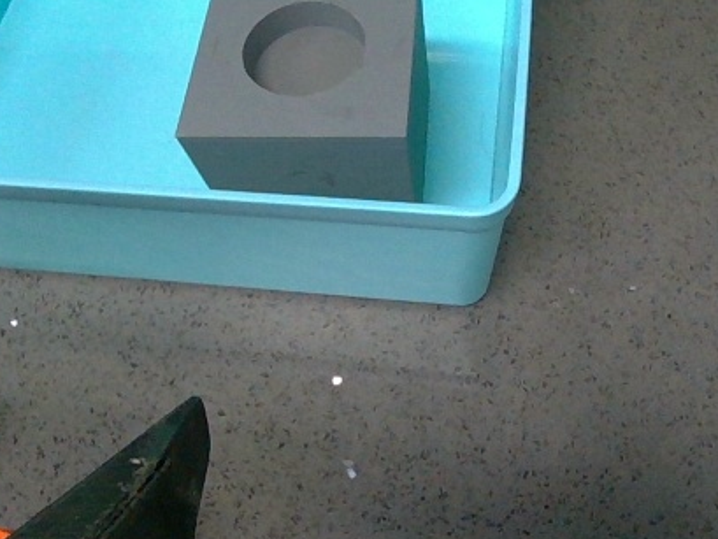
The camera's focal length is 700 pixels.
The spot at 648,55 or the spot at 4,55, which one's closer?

spot at 648,55

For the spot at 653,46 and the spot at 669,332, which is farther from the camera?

spot at 653,46

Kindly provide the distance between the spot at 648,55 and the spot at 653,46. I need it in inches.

0.3

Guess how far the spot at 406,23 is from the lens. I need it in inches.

11.2

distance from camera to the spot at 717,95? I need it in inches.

13.4

